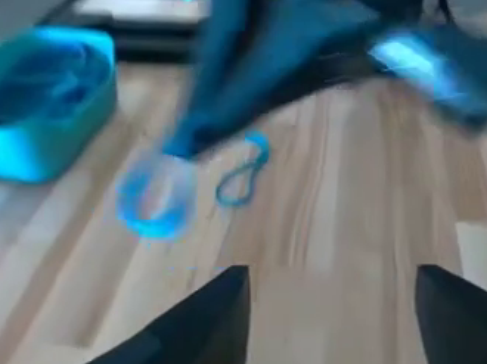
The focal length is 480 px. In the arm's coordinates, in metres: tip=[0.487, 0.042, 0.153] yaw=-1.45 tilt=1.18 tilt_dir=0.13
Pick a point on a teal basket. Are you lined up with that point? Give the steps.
Teal basket: at (24, 151)
Where the gripper would land if lowered straight down: below the image
Gap right in the image ≈ -0.212 m
Gap up in the image ≈ 0.214 m
Image right, in the arm's axes = (cos(yaw), sin(yaw)) = (cos(-1.45), sin(-1.45)) = (0.121, -0.993)
Image up, in the arm's axes = (-sin(yaw), cos(yaw)) = (0.993, 0.121)
Move = gap right · image right + gap up · image up = -0.212 · (0.121, -0.993) + 0.214 · (0.993, 0.121) = (0.187, 0.236) m
Goal = tip + move = (0.487, 0.042) + (0.187, 0.236) = (0.674, 0.278) m
Length of the move = √(0.187² + 0.236²) = 0.301 m
Lined up (within 0.02 m)? 0.301 ≥ 0.02, so no
